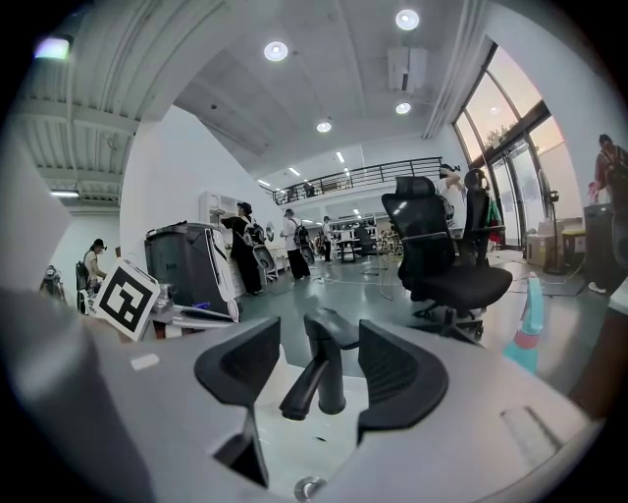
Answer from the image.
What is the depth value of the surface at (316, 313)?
Roughly 17.2 cm
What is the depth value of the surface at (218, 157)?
Roughly 248.4 cm
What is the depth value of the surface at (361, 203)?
Roughly 573.2 cm
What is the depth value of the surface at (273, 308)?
Roughly 173.4 cm
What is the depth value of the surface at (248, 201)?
Roughly 333.7 cm
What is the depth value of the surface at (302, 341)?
Roughly 104.5 cm
